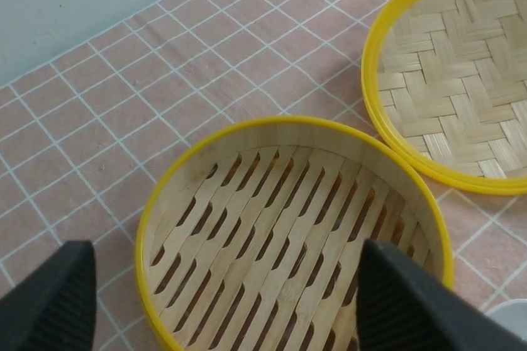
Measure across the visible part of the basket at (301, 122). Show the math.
Actual size ≈ 22.5 cm
Edge pixels: (136, 233), (447, 233)
Size in the image = 447 − 136 = 311 px
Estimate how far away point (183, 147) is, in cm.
54.8
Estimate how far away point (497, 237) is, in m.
0.46
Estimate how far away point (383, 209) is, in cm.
45.4
